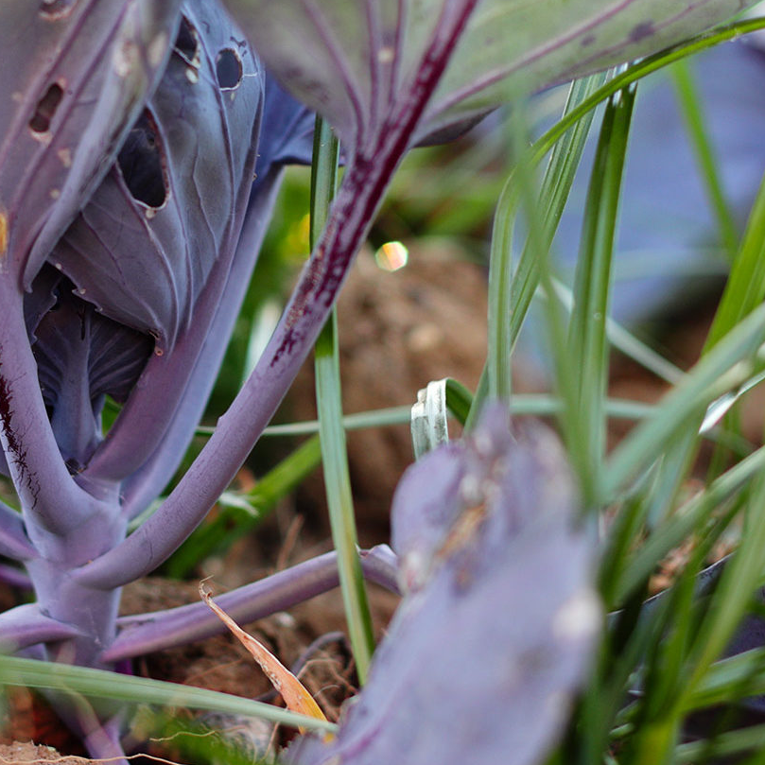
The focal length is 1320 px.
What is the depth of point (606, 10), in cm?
17.9
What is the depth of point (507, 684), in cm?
12.9
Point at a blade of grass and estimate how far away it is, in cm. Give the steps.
Position in the image: (338, 430)
Edge pixels: (319, 120), (360, 684)
Span in the image = √((360 − 319)² + (684 − 120)²) = 565 px
Real span ≈ 8.6 cm
Distance = focal length × real span / span in the image = 1320 × 8.6 / 565 = 20.1 cm
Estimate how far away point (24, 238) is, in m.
0.191
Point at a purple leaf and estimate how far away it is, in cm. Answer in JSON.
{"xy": [175, 184], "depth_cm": 20.2}
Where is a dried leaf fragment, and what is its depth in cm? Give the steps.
Position in the image: (269, 665)
Edge pixels: (201, 583), (321, 720)
Span in the image = √((321 − 201)² + (720 − 583)²) = 182 px
Real span ≈ 2.7 cm
Distance = focal length × real span / span in the image = 1320 × 2.7 / 182 = 19.6 cm
